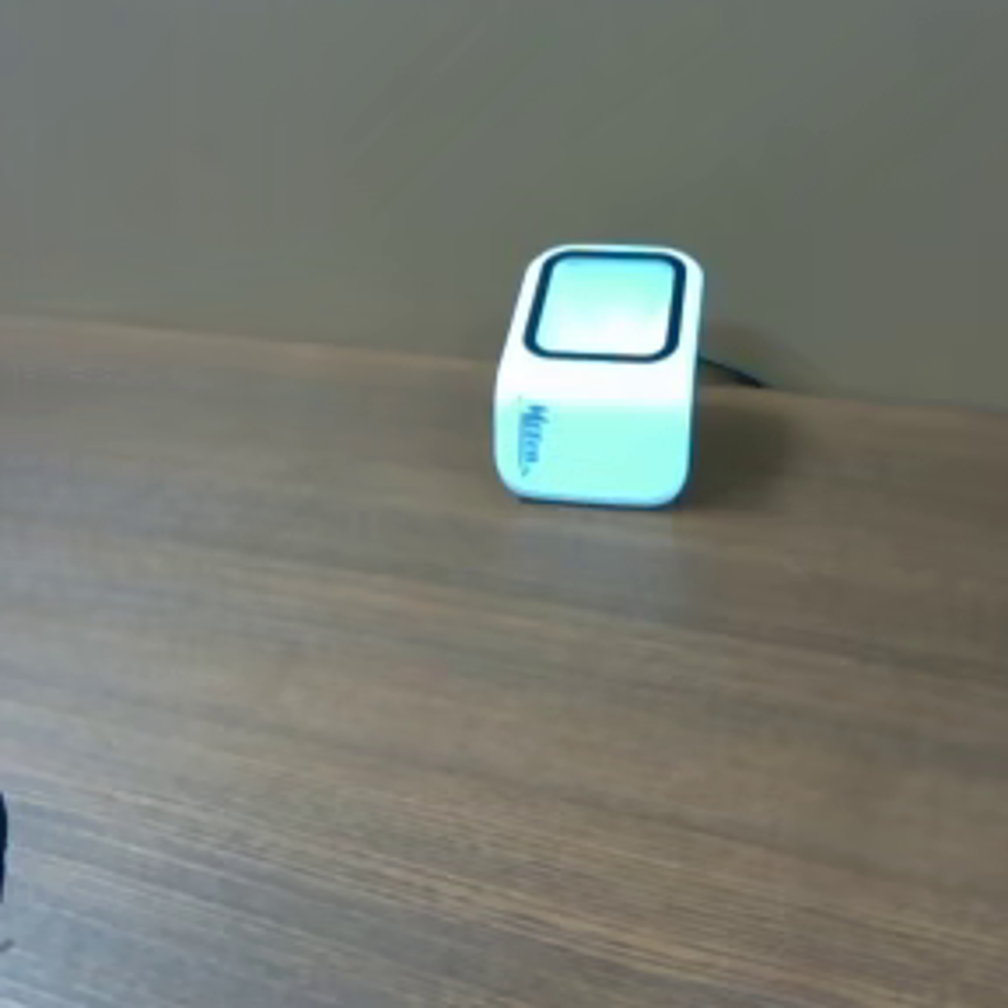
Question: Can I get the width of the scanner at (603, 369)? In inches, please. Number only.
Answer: 3.5

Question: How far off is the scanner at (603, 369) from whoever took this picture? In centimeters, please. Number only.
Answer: 51.6

